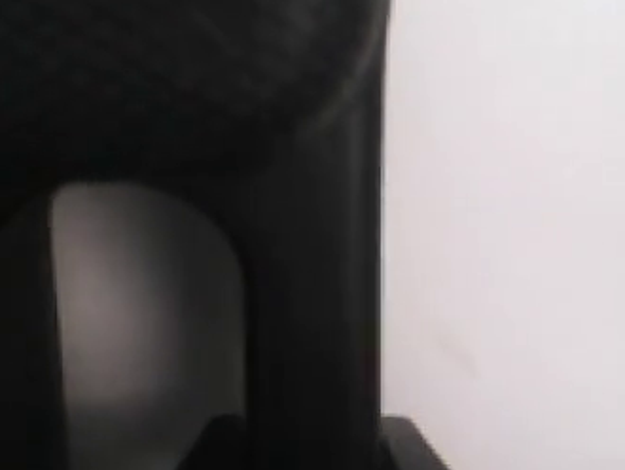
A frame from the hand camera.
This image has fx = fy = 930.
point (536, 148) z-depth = 5.1 in
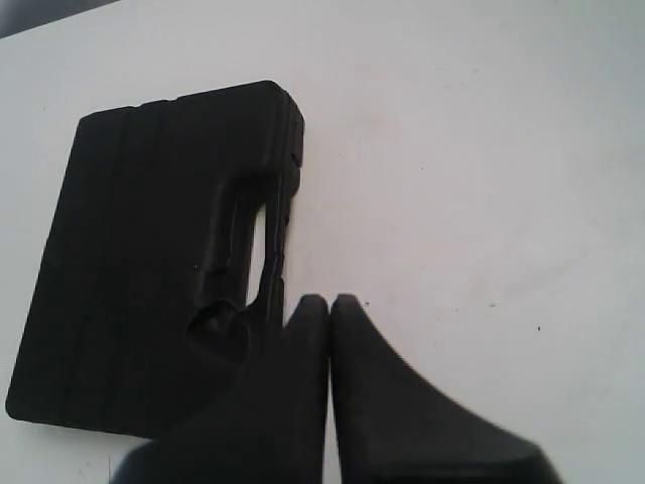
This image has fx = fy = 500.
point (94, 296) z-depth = 15.4 in
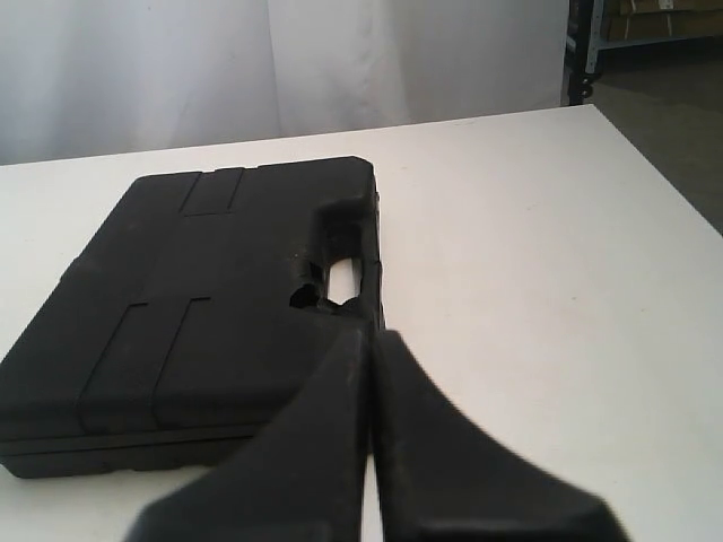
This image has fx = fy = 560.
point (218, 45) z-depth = 29.2 in
